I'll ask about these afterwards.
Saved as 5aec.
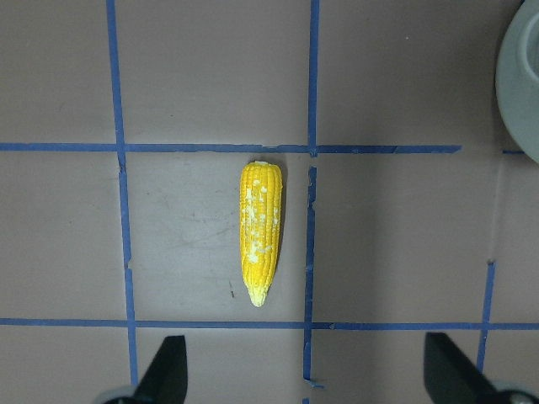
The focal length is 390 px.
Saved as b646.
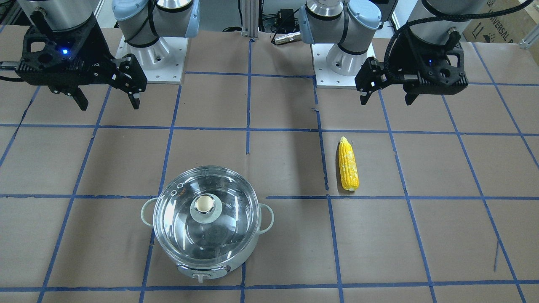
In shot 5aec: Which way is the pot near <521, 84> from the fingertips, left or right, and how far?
right: 26.3 cm
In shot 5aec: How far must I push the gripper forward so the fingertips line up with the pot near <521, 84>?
29.4 cm
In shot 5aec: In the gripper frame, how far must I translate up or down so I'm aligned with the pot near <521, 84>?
up: 15.8 cm
